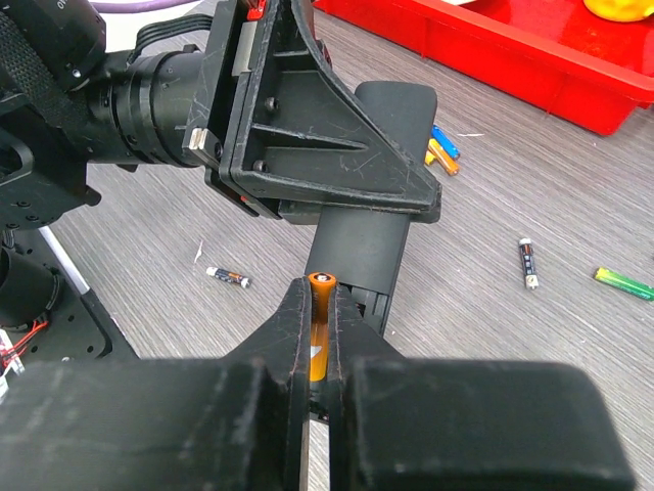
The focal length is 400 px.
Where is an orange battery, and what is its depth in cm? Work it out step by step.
Location: (323, 281)
Opposite edges: (322, 273), (322, 378)
Size in the image = 378 - 273 = 105 px
Real size ≈ 3.6 cm
Depth = focal length · real size / size in the image = 400 · 3.6 / 105 = 13.7 cm
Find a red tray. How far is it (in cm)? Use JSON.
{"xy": [582, 67], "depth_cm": 31.7}
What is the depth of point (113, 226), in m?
0.415
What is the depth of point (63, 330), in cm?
36.3
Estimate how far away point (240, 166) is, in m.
0.159
